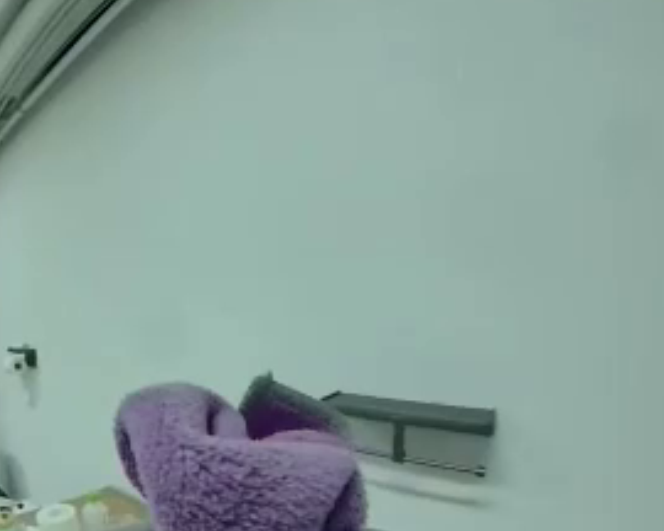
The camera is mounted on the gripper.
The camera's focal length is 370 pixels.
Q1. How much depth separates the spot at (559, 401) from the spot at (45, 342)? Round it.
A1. roughly 81 cm

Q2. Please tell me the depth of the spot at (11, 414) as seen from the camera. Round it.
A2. roughly 154 cm

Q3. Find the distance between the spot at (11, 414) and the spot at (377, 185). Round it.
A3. roughly 230 cm

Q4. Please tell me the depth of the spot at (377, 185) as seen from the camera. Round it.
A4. roughly 76 cm

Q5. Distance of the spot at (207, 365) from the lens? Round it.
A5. roughly 89 cm

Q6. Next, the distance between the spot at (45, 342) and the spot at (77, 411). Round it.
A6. roughly 42 cm

